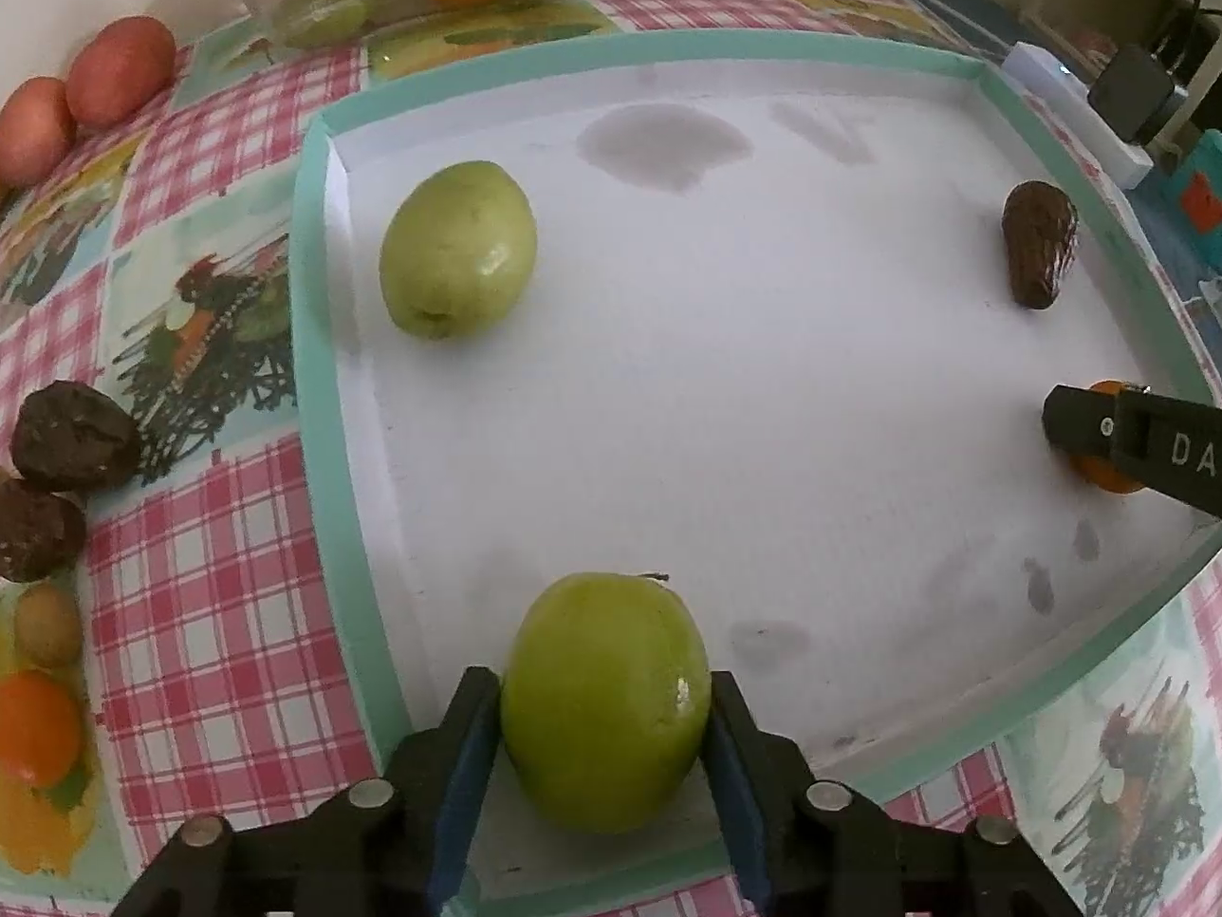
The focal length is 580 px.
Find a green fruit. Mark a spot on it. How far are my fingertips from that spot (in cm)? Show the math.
Where the fingertips would meet: at (590, 681), depth ~ 13.1 cm
Green fruit: at (606, 683), depth ~ 9.1 cm
Forward = object depth - fingertip depth = 9.1 - 13.1 = -4.0 cm
Right of the fingertips ~ 0.3 cm
Down from the fingertips ~ -1.0 cm
Straight-line distance = sqrt(forward**2 + right**2 + down**2) = sqrt((-4.0)**2 + 0.3**2 + (-1.0)**2) = 4.1 cm
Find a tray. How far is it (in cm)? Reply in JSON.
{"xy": [769, 378], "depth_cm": 14.6}
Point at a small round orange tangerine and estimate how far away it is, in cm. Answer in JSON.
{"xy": [1091, 468], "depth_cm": 13.3}
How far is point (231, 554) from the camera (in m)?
0.137
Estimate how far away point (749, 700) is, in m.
0.128
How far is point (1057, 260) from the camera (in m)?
0.142
